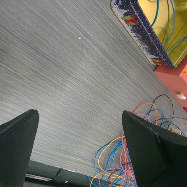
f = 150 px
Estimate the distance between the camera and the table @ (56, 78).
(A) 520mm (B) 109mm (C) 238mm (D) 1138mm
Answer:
C
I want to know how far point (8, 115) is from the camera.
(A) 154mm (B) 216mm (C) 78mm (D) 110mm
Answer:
B
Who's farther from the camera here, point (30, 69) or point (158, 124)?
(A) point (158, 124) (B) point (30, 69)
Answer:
A
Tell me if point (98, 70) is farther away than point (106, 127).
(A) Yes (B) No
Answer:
B
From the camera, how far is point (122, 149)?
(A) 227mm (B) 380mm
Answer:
B
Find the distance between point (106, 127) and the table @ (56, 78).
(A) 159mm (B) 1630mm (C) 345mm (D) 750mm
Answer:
A
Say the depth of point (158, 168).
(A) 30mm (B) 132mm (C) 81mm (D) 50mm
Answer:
C
